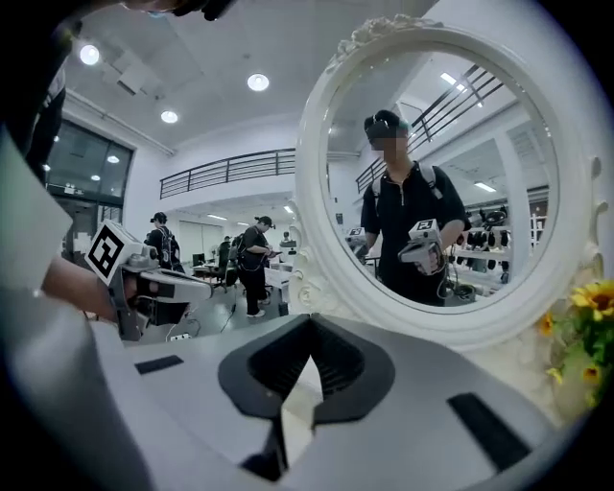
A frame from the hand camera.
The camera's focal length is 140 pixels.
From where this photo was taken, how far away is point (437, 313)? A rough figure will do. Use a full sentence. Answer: Point (437, 313) is at a depth of 18 centimeters.
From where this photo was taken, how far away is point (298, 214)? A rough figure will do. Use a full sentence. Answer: Point (298, 214) is at a depth of 33 centimeters.
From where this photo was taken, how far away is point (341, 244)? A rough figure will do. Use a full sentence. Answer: Point (341, 244) is at a depth of 29 centimeters.
